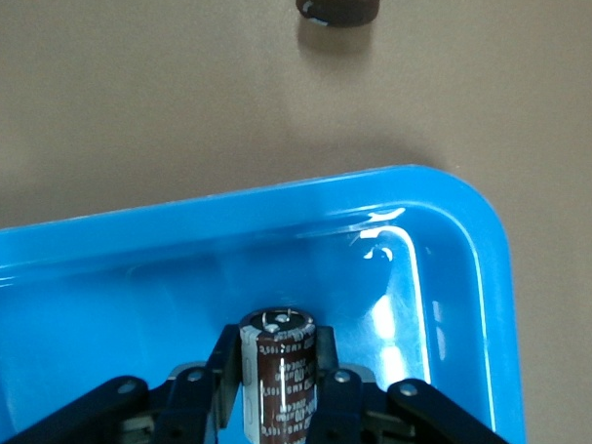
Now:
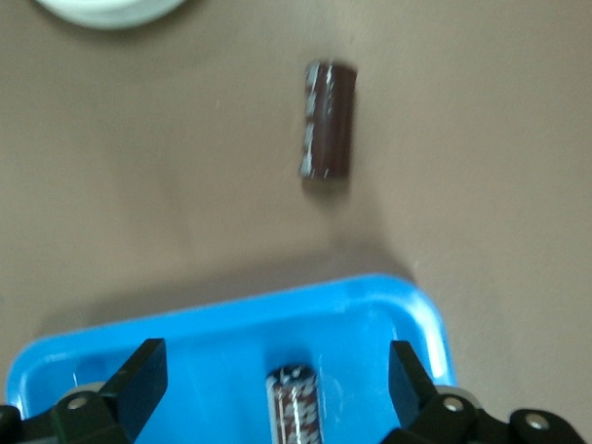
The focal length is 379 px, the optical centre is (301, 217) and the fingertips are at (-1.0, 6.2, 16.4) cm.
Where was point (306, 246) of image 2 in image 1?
[299, 132]
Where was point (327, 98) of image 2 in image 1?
out of view
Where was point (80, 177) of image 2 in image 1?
out of view
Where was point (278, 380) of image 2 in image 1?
[261, 330]
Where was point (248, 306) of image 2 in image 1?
[210, 207]
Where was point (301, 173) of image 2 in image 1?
out of view
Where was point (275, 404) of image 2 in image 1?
[258, 365]
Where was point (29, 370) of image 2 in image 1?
out of view
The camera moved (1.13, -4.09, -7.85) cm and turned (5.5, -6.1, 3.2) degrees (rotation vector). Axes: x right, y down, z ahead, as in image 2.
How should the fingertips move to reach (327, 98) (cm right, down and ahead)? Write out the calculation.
In image 1: out of view, so can't triangulate
Depth by eye ≈ 20.0 cm
Right of the camera = (x - centre x) * depth / focal length = (327 - 301) * 20.0 / 379 = 1.4 cm
Down from the camera = (y - centre y) * depth / focal length = (98 - 217) * 20.0 / 379 = -6.3 cm
Offset = (right, down, depth) - fingertips = (1.4, -6.3, 20.0) - (-1.0, 6.2, 16.4) = (2.4, -12.5, 3.6) cm
Is that point where the fingertips would close? no
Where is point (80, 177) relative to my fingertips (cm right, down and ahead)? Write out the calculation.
In image 1: out of view, so can't triangulate
Depth by eye ≈ 24.9 cm
Right of the camera ≈ -14.7 cm
Down from the camera ≈ -2.7 cm
Offset = (right, down, depth) - fingertips = (-14.7, -2.7, 24.9) - (-1.0, 6.2, 16.4) = (-13.7, -8.9, 8.5) cm
Is that point where the fingertips would close? no
